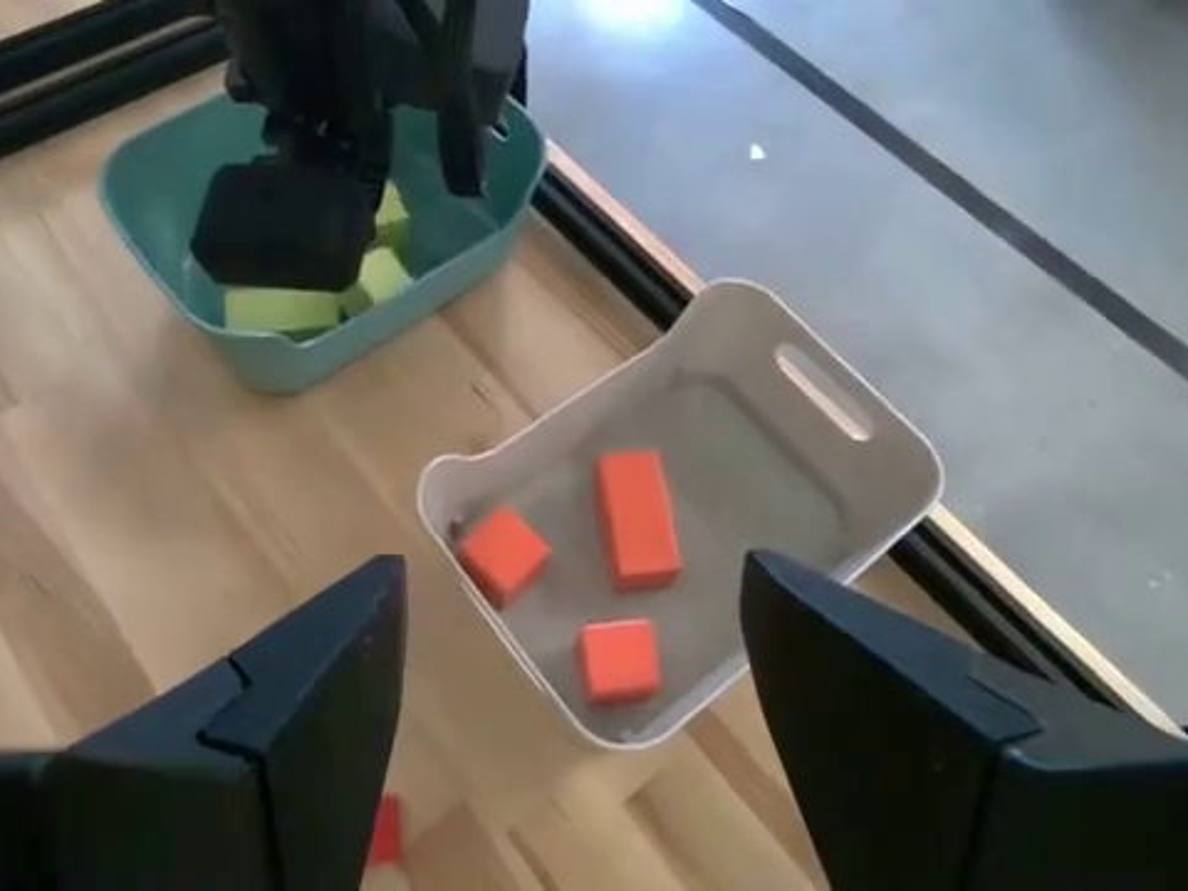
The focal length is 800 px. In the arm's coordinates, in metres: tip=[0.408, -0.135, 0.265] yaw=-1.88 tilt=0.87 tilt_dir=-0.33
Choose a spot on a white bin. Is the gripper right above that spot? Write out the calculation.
White bin: at (803, 469)
Where the gripper would land: (522, 797)
Offset right in the image: about 0.146 m
Offset up in the image: about 0.156 m
Image right, in the arm's axes = (cos(yaw), sin(yaw)) = (cos(-1.88), sin(-1.88)) = (-0.304, -0.953)
Image up, in the arm's axes = (-sin(yaw), cos(yaw)) = (0.953, -0.304)
Move = offset right * image right + offset up * image up = 0.146 * (-0.304, -0.953) + 0.156 * (0.953, -0.304) = (0.104, -0.187) m
Target = tip + move = (0.408, -0.135) + (0.104, -0.187) = (0.512, -0.322) m
Length of the move = sqrt(0.104^2 + (-0.187)^2) = 0.214 m
Lined up (within 0.02 m)? 0.214 >= 0.02, so no
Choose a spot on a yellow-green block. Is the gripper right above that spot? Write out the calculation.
Yellow-green block: at (384, 280)
Where the gripper would land: (522, 797)
Offset right in the image: about -0.074 m
Offset up in the image: about 0.254 m
Image right, in the arm's axes = (cos(yaw), sin(yaw)) = (cos(-1.88), sin(-1.88)) = (-0.304, -0.953)
Image up, in the arm's axes = (-sin(yaw), cos(yaw)) = (0.953, -0.304)
Move = offset right * image right + offset up * image up = -0.074 * (-0.304, -0.953) + 0.254 * (0.953, -0.304) = (0.265, -0.007) m
Target = tip + move = (0.408, -0.135) + (0.265, -0.007) = (0.673, -0.142) m
Length of the move = sqrt(0.265^2 + (-0.007)^2) = 0.265 m
Lined up (within 0.02 m)? 0.265 >= 0.02, so no
